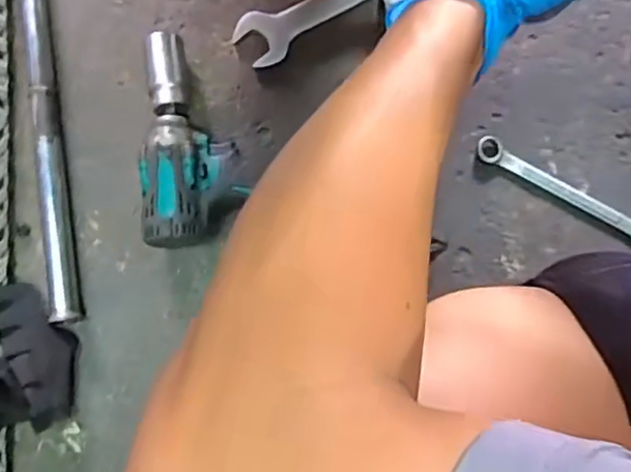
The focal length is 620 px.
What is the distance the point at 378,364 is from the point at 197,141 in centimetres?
44.6

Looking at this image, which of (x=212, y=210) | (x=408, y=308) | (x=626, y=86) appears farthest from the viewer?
(x=626, y=86)

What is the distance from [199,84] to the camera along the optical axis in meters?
0.64

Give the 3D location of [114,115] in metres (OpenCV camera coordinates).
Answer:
(-0.206, -0.125, 0.626)

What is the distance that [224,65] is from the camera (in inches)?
25.28

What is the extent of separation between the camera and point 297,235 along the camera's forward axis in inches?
7.67

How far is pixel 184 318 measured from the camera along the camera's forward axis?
24.00 inches

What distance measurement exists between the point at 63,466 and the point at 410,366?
50.1 centimetres

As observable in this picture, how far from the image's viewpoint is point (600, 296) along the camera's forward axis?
32.9cm

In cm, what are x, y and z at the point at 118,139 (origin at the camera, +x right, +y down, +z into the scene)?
(-20.0, -9.9, 62.3)

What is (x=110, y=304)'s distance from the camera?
0.60 metres

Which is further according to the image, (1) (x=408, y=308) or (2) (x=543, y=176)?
(2) (x=543, y=176)

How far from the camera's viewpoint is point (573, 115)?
0.64 metres

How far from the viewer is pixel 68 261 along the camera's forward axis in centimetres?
59.1

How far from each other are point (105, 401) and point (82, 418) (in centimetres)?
2.6

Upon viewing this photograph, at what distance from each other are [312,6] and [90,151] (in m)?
0.27

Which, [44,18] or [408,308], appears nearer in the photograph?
[408,308]

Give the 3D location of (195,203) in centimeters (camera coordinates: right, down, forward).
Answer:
(-11.1, -3.1, 56.8)

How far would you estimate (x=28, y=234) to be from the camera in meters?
0.61

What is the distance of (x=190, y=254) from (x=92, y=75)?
8.41 inches

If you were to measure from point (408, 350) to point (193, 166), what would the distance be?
41.6 cm

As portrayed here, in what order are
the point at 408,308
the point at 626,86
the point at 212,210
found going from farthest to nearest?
the point at 626,86 → the point at 212,210 → the point at 408,308
